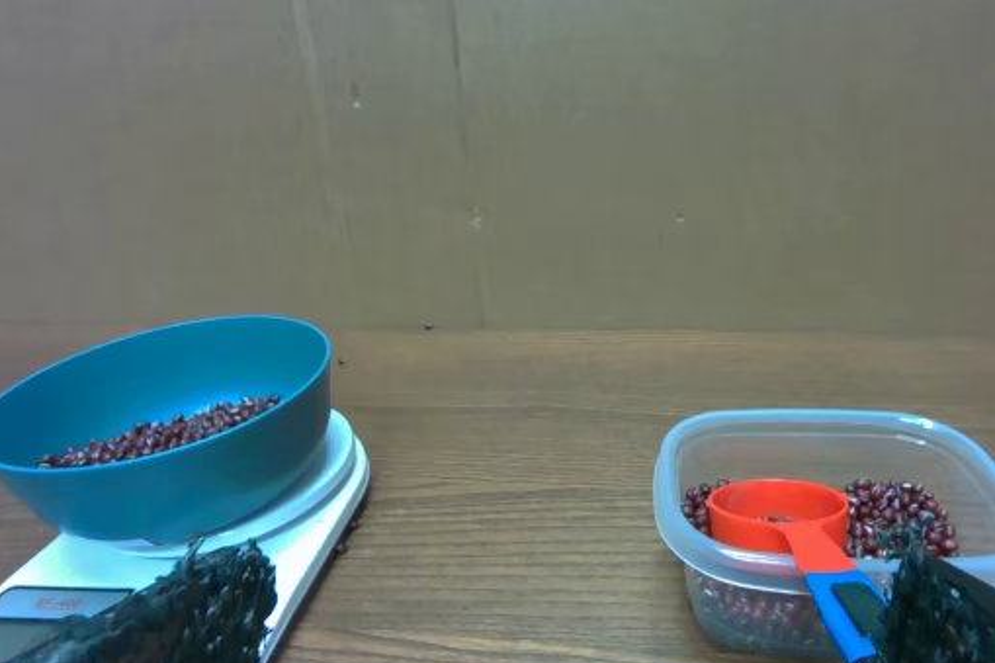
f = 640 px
The Euclidean distance from the gripper fingertips to the white scale at (85, 574) is 35.5 centimetres.
The Euclidean distance from the gripper fingertips to the blue bowl at (163, 497) is 27.6 centimetres.
